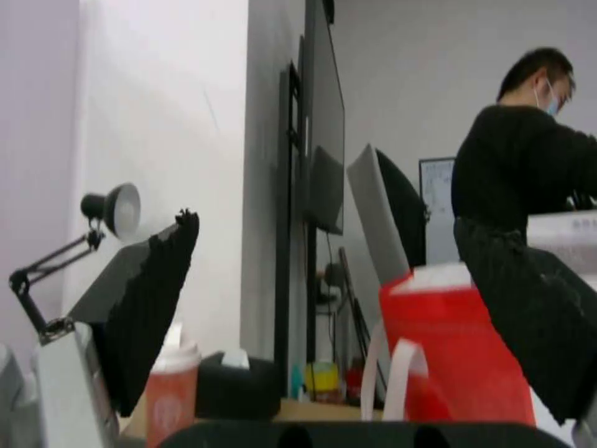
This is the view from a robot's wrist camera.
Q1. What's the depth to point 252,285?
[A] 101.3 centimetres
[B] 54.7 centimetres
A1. [A] 101.3 centimetres

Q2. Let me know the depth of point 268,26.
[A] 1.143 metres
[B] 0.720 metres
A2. [A] 1.143 metres

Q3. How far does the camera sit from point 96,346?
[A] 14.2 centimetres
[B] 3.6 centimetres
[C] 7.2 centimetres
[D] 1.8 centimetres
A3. [C] 7.2 centimetres

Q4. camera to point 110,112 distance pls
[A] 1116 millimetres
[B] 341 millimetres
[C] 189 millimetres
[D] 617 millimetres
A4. [A] 1116 millimetres

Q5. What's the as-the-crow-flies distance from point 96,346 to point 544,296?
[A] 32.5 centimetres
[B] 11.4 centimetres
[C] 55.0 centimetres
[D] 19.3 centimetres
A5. [B] 11.4 centimetres

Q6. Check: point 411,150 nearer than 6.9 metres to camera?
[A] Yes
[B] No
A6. [A] Yes

